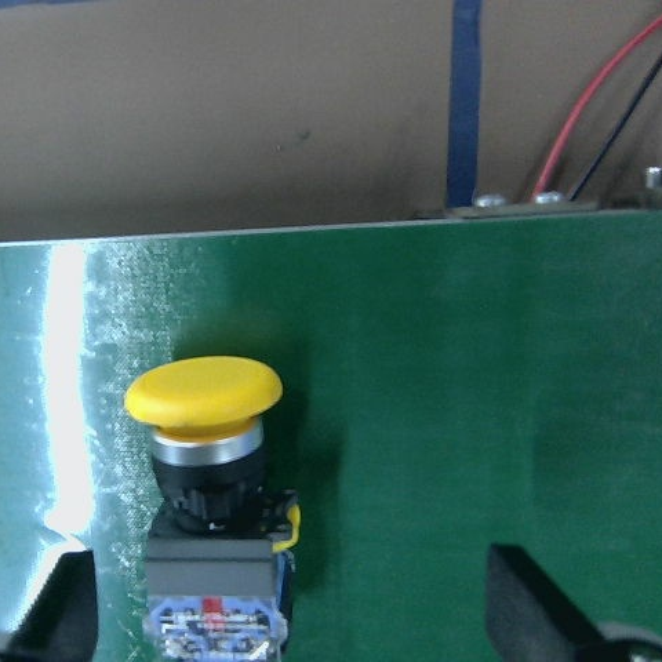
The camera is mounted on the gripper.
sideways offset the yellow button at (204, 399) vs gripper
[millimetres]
20 mm to the left.

